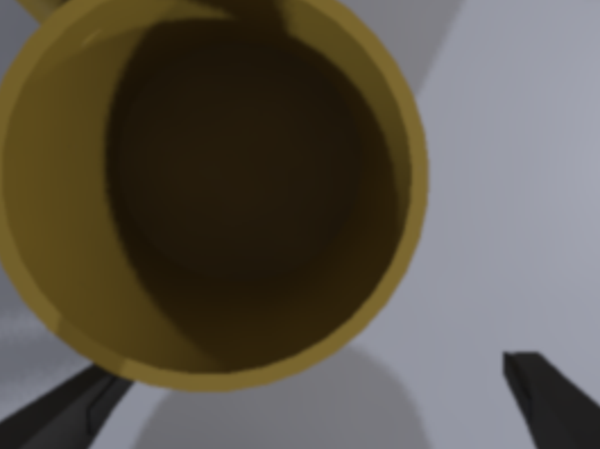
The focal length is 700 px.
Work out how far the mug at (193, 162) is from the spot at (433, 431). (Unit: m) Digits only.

0.104

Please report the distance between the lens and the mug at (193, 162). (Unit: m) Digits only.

0.193

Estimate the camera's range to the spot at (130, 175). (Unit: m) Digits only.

0.193

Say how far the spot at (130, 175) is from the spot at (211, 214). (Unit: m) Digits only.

0.023

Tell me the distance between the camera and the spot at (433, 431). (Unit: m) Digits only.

0.208

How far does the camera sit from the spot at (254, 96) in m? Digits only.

0.191

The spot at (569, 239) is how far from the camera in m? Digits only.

0.202

